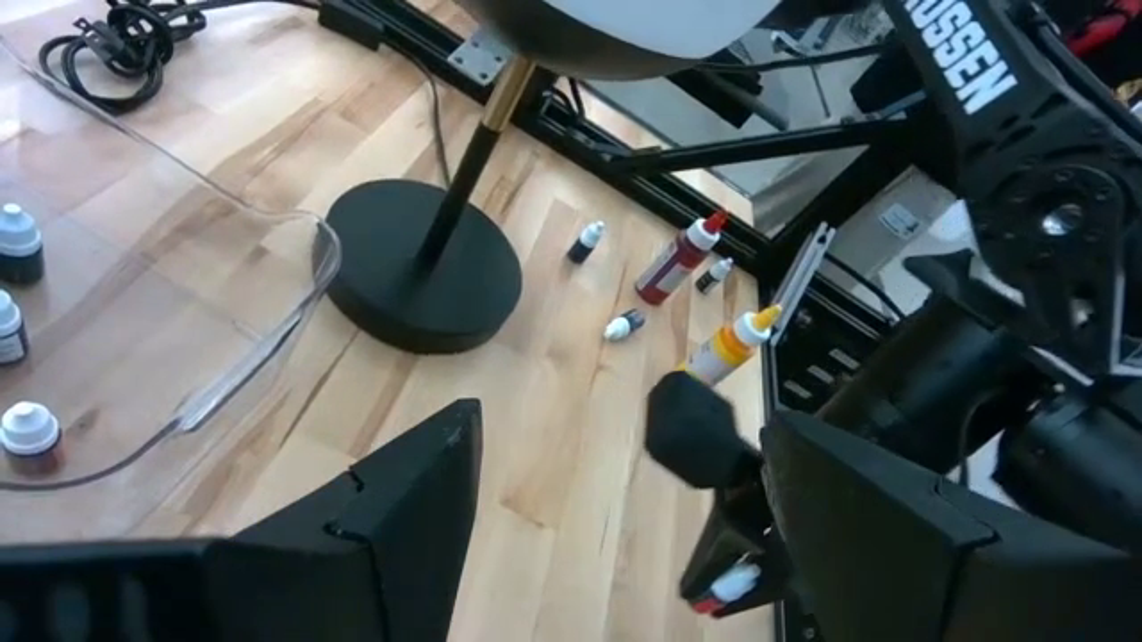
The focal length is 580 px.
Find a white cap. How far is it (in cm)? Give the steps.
Pixel: (29, 425)
Opposite edges: (30, 402), (30, 455)
Apparent span = 455 - 402 = 53 px
Actual span ≈ 2.3 cm
Distance from the camera = focal length * actual span / apparent span = 580 * 2.3 / 53 = 25.2 cm
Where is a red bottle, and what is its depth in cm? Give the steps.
Pixel: (684, 255)
Opposite edges: (641, 296), (726, 212)
Apparent span = sqrt((726 - 641)^2 + (296 - 212)^2) = 120 px
Actual span ≈ 11.5 cm
Distance from the camera = focal length * actual span / apparent span = 580 * 11.5 / 120 = 55.6 cm
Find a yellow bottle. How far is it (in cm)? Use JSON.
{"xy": [727, 350], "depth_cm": 48.4}
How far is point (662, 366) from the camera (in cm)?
53.2
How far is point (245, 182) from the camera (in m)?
0.416
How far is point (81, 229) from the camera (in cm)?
33.7
